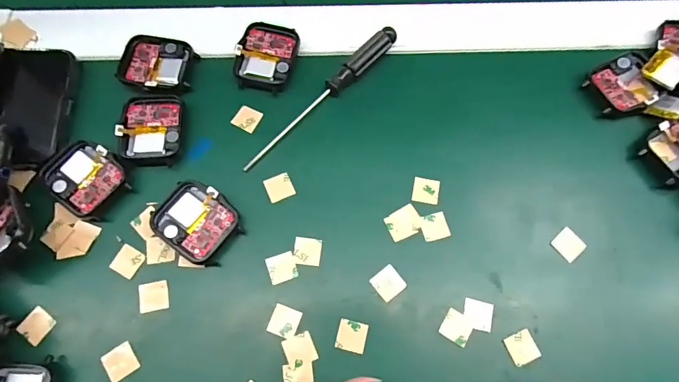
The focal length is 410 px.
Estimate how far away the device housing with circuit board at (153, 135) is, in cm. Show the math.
Opposite edges: (149, 96), (149, 166)
Actual size ≈ 4.2 cm
Apparent size = 166 - 96 = 70 px
Distance from the camera = focal length × actual size / apparent size = 410 × 4.2 / 70 = 24.6 cm
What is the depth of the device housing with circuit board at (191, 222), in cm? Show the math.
Opposite edges: (184, 181), (243, 233)
Actual size ≈ 4.5 cm
Apparent size = √((243 - 184)² + (233 - 181)²) = 79 px
Distance from the camera = focal length × actual size / apparent size = 410 × 4.5 / 79 = 23.4 cm
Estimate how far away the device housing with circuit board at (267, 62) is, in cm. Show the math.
Opposite edges: (270, 24), (258, 89)
Actual size ≈ 4.3 cm
Apparent size = √((270 - 258)² + (89 - 24)²) = 66 px
Distance from the camera = focal length × actual size / apparent size = 410 × 4.3 / 66 = 26.7 cm
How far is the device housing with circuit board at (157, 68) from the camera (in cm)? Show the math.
Opposite edges: (117, 66), (190, 87)
Actual size ≈ 4.9 cm
Apparent size = √((190 - 117)² + (87 - 66)²) = 76 px
Distance from the camera = focal length × actual size / apparent size = 410 × 4.9 / 76 = 26.4 cm
